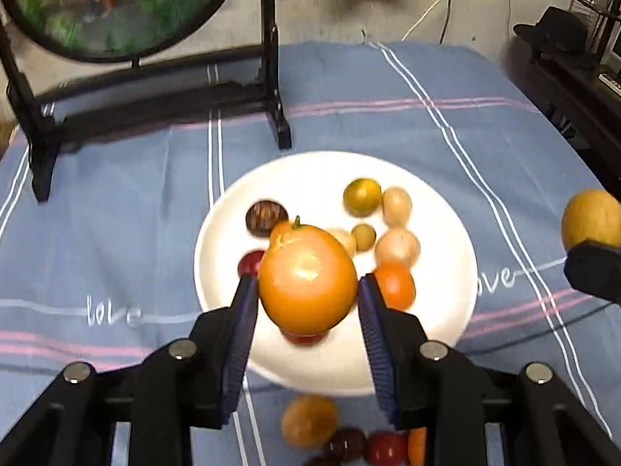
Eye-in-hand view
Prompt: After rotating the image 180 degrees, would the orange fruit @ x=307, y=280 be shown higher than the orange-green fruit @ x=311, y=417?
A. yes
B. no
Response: B.

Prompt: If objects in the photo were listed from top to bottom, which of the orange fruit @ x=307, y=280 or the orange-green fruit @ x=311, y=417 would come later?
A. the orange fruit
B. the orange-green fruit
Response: B.

